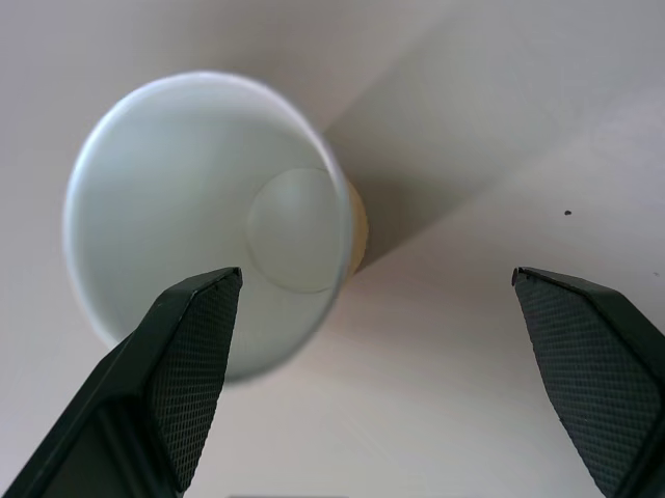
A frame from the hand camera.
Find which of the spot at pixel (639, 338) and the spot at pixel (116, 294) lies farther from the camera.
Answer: The spot at pixel (116, 294).
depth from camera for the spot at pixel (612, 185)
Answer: 152 mm.
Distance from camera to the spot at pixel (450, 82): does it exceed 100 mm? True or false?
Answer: True.
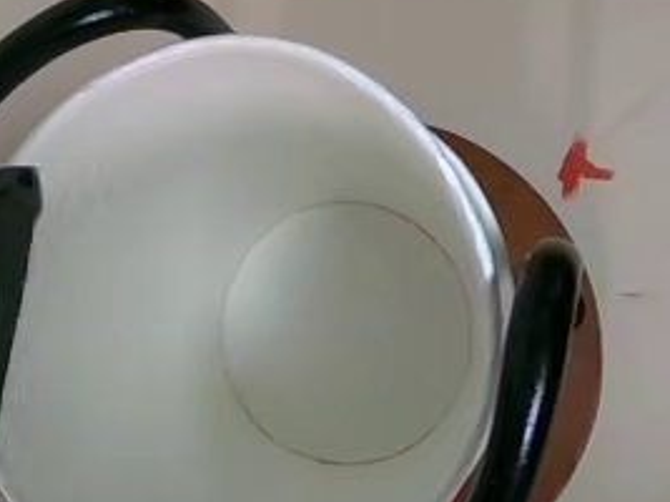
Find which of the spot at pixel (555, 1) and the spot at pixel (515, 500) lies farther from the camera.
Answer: The spot at pixel (555, 1).
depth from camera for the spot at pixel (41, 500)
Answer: 137 mm.
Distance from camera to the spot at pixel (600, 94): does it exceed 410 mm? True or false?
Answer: False.
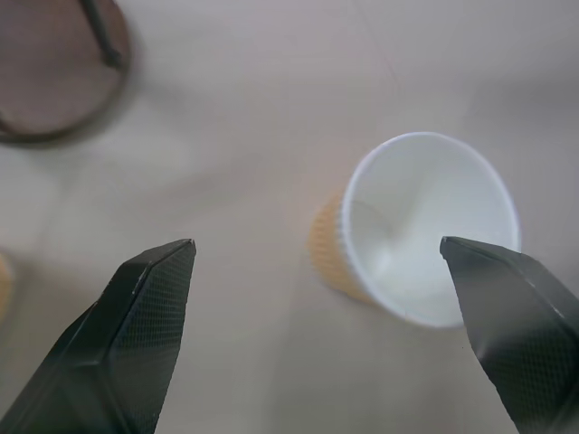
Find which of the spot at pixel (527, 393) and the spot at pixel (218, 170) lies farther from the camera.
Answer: The spot at pixel (218, 170).
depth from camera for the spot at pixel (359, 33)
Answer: 246 mm.
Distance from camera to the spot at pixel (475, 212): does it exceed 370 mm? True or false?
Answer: False.
